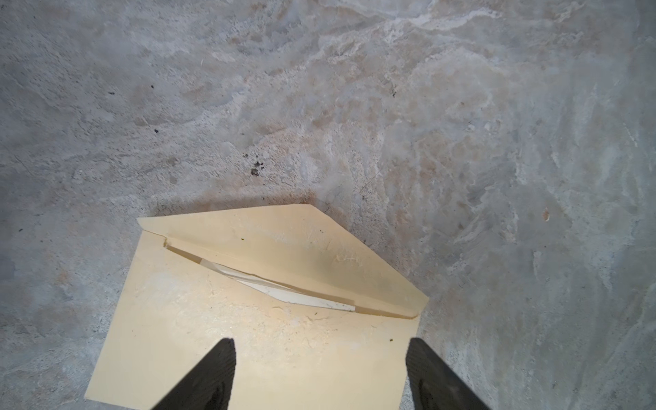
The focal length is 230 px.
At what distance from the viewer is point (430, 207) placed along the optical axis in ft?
0.65

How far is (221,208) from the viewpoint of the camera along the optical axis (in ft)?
0.57

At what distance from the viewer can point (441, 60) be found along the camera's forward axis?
206 millimetres

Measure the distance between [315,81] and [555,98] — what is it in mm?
231

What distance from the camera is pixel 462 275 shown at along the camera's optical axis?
0.649 ft

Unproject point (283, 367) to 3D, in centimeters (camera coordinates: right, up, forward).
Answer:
(-2.4, -10.3, 17.3)

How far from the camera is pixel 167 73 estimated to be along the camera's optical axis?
17.4 centimetres

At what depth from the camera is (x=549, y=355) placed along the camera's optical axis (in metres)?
0.20

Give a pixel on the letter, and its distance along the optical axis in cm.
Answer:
(284, 289), 17.6 cm

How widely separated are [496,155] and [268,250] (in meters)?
0.22

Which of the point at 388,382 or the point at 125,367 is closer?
the point at 125,367

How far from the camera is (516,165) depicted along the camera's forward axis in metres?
0.21

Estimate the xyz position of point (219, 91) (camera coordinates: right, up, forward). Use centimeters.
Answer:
(-7.5, 9.4, 17.9)

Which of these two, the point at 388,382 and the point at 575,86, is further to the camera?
the point at 575,86

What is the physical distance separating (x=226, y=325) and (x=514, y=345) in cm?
24.4

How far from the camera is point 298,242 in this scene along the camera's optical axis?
180mm

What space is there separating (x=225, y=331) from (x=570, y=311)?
0.994 ft
